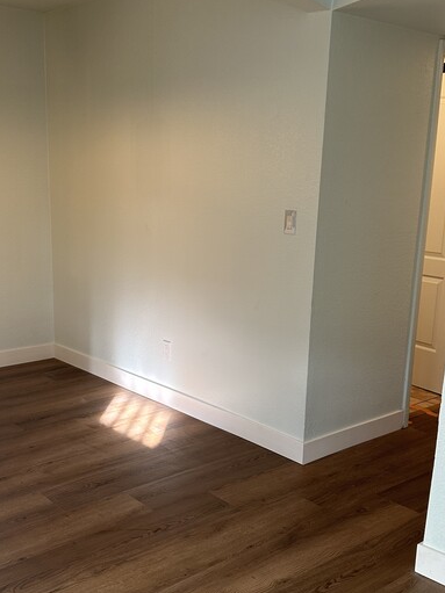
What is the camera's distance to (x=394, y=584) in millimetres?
2578

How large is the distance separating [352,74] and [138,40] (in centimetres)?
155

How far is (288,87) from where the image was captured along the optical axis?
11.4 ft

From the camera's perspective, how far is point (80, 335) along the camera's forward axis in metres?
5.23

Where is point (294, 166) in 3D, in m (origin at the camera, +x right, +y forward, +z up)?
(0.35, 3.50, 0.63)

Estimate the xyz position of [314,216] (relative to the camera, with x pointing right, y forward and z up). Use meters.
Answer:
(0.43, 3.41, 0.38)

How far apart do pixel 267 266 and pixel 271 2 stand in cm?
126

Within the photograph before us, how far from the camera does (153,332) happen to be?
4515mm

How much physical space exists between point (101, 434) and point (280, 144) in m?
1.86

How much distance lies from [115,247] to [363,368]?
1.88 metres

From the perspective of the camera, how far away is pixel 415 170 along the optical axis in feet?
12.7

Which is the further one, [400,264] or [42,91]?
[42,91]

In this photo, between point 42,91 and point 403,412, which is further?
point 42,91

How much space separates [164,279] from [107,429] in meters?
0.99

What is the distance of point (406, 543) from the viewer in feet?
9.41

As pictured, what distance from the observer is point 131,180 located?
14.9 ft

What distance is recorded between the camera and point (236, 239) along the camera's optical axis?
3.84 m

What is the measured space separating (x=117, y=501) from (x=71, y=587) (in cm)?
68

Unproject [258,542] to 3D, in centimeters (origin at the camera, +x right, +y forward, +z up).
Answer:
(15, 284, -101)

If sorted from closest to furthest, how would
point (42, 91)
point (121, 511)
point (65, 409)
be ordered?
point (121, 511) < point (65, 409) < point (42, 91)

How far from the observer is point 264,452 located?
3746mm

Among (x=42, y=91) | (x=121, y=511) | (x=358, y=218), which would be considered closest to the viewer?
(x=121, y=511)

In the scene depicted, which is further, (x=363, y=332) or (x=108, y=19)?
(x=108, y=19)
